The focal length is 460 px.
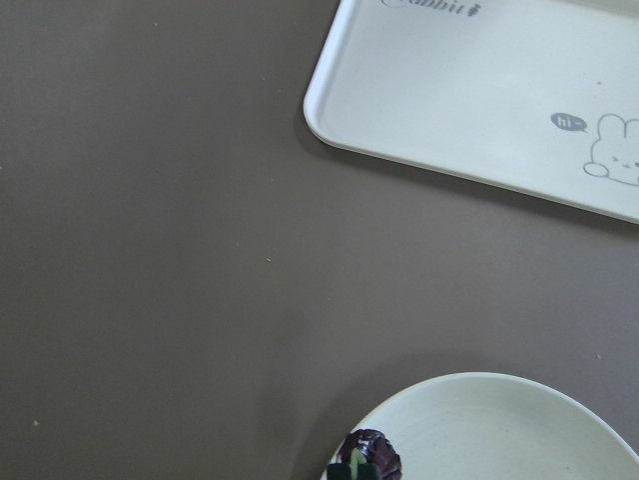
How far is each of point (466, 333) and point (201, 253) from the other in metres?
0.184

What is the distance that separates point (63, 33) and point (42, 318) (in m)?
0.242

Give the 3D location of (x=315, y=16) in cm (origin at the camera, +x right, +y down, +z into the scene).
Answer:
(-0.4, -19.4, 39.9)

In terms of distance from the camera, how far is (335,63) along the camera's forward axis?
0.378 meters

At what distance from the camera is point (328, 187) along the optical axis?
0.339 metres

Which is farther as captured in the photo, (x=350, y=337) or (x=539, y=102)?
(x=539, y=102)

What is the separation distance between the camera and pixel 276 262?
0.316 m

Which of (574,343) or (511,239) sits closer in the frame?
(574,343)

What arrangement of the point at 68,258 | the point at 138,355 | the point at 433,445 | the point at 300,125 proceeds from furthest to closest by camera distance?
the point at 300,125 > the point at 68,258 > the point at 138,355 > the point at 433,445

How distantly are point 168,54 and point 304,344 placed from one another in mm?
260

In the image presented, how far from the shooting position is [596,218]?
1.100 feet

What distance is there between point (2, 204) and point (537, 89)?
1.359 feet

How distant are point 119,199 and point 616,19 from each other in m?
0.443

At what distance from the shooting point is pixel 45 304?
0.301 m

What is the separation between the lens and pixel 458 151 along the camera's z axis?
0.350 m

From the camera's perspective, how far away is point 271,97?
36.6 centimetres

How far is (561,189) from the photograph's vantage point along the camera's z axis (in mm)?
340

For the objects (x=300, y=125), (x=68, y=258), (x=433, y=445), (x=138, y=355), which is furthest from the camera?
(x=300, y=125)

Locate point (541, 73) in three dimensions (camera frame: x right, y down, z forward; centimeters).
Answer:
(18.2, -13.9, 38.1)

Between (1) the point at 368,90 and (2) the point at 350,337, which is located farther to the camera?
(1) the point at 368,90

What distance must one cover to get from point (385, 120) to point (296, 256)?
0.130 m

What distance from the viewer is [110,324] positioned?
0.974 ft

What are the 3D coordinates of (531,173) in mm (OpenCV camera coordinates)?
(157, -51, 345)
